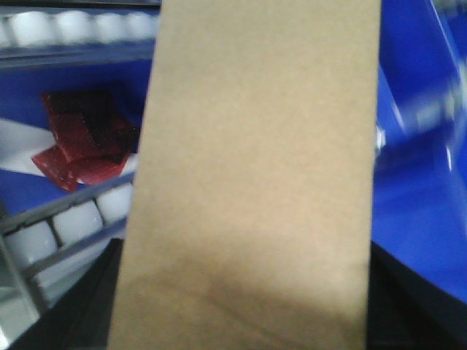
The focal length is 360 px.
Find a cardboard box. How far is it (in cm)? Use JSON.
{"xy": [255, 168], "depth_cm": 8.7}
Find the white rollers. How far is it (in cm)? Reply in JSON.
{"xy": [69, 222], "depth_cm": 29.3}
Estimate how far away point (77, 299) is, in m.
0.079
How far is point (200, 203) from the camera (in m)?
0.086
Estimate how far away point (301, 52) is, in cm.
9.1
